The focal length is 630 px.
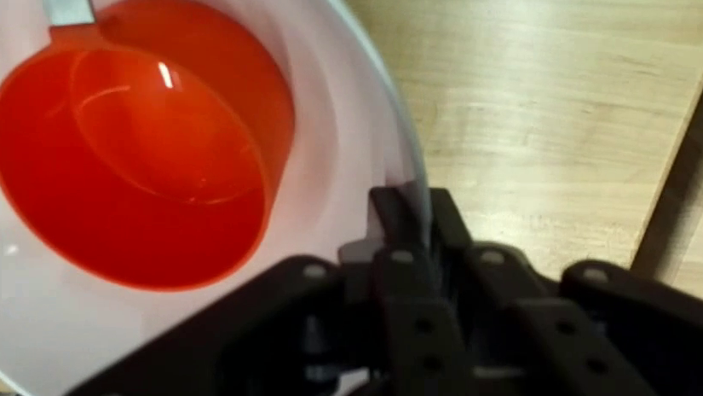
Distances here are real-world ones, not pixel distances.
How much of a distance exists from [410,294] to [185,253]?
12.8 centimetres

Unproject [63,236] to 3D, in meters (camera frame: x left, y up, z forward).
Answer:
(0.098, -0.013, 0.207)

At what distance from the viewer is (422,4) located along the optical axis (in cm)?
23.7

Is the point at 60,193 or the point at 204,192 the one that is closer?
the point at 60,193

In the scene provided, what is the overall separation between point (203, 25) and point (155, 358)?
11.5 cm

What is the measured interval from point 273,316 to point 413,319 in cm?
2.4

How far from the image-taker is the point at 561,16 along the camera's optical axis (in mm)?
242

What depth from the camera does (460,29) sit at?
0.242 metres

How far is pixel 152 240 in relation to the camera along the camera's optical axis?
0.221m

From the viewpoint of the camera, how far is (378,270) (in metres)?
0.124

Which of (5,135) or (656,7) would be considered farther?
(656,7)

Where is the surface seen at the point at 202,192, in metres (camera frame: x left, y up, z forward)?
(0.056, 0.002, 0.229)

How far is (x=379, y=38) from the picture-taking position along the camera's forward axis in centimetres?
24.2

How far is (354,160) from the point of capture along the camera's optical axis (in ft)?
0.651

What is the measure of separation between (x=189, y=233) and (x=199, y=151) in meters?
0.030

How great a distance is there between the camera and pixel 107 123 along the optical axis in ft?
0.700

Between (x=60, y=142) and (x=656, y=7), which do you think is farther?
(x=656, y=7)

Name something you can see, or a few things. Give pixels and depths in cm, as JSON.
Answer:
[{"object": "red measuring cup", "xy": [156, 142], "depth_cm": 22.0}]
